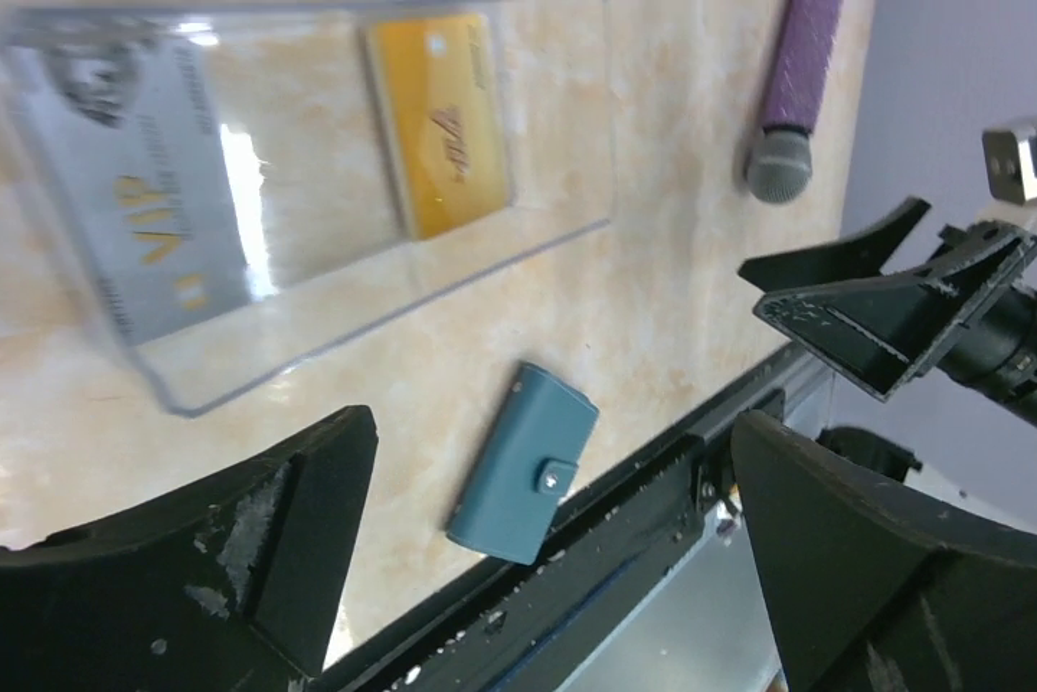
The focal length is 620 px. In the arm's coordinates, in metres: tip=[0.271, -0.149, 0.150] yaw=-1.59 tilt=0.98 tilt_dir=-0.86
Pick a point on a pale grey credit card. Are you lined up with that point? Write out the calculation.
Pale grey credit card: pixel (117, 111)
Where the gripper would land if it went straight down: (276, 328)
Error right in the picture ≈ -0.043 m
Error up in the picture ≈ 0.075 m
Picture right, in the arm's axes = (cos(yaw), sin(yaw)) = (cos(-1.59), sin(-1.59)) = (-0.019, -1.000)
Picture up, in the arm's axes = (-sin(yaw), cos(yaw)) = (1.000, -0.019)
Move = error right × picture right + error up × picture up = -0.043 × (-0.019, -1.000) + 0.075 × (1.000, -0.019) = (0.076, 0.042) m
Goal = tip + move = (0.271, -0.149) + (0.076, 0.042) = (0.347, -0.107) m
Length of the move = √(0.076² + 0.042²) = 0.087 m
Lined up (within 0.02 m)? 0.087 ≥ 0.02, so no
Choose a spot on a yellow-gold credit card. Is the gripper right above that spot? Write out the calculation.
Yellow-gold credit card: pixel (429, 56)
Where the gripper would land if it went straight down: (276, 328)
Error right in the picture ≈ 0.072 m
Error up in the picture ≈ 0.103 m
Picture right, in the arm's axes = (cos(yaw), sin(yaw)) = (cos(-1.59), sin(-1.59)) = (-0.019, -1.000)
Picture up, in the arm's axes = (-sin(yaw), cos(yaw)) = (1.000, -0.019)
Move = error right × picture right + error up × picture up = 0.072 × (-0.019, -1.000) + 0.103 × (1.000, -0.019) = (0.102, -0.074) m
Goal = tip + move = (0.271, -0.149) + (0.102, -0.074) = (0.373, -0.223) m
Length of the move = √(0.102² + (-0.074)²) = 0.126 m
Lined up (within 0.02 m)? 0.126 ≥ 0.02, so no
